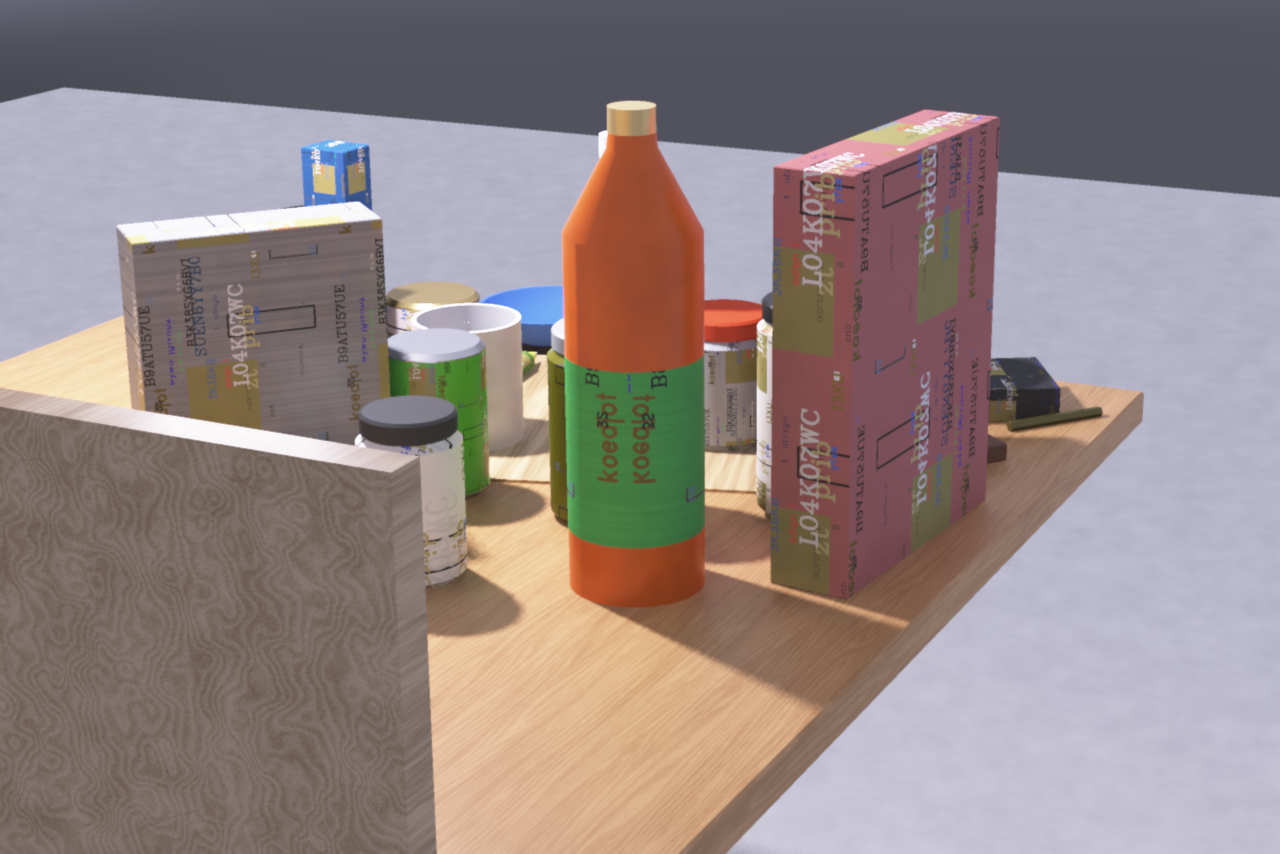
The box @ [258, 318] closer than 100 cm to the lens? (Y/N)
N
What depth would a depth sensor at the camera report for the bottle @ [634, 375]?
143 cm
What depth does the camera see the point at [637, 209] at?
140 cm
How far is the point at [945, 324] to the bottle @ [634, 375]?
24 cm
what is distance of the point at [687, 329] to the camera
143 cm
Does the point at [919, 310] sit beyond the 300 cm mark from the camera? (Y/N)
N
